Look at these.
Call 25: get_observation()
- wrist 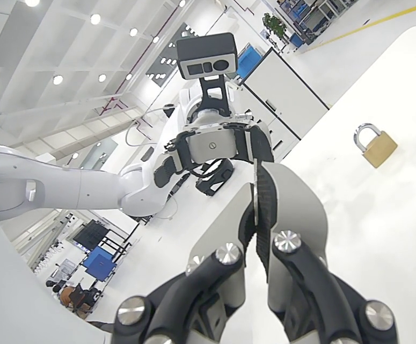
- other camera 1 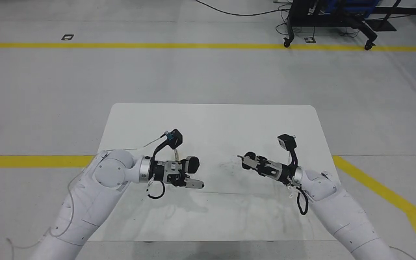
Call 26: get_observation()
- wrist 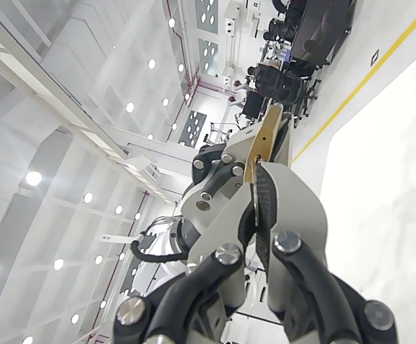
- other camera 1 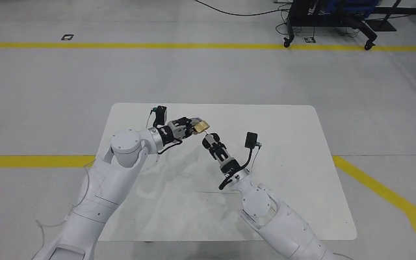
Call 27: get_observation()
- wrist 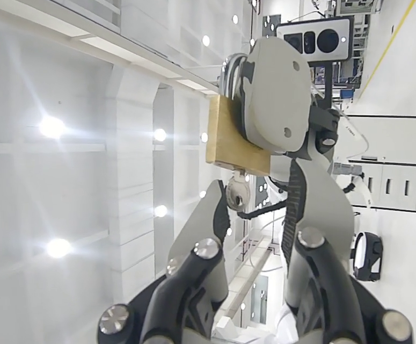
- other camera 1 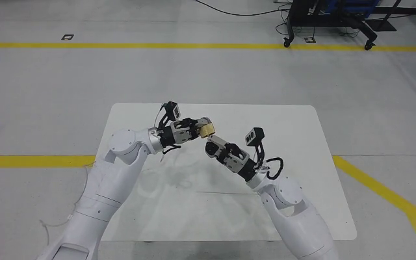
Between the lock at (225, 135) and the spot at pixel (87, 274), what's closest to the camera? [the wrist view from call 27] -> The lock at (225, 135)
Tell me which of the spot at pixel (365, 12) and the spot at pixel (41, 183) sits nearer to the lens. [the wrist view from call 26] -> The spot at pixel (365, 12)
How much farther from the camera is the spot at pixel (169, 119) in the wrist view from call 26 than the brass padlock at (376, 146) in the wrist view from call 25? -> 675.7 cm
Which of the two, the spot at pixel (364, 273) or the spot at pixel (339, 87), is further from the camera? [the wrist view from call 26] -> The spot at pixel (339, 87)
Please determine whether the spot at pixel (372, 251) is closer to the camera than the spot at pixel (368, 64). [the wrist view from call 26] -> Yes
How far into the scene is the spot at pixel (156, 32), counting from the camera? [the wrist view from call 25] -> 605.7 cm
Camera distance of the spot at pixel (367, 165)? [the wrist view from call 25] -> 36.0 cm
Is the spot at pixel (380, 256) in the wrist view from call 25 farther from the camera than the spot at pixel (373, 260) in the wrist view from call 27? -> No
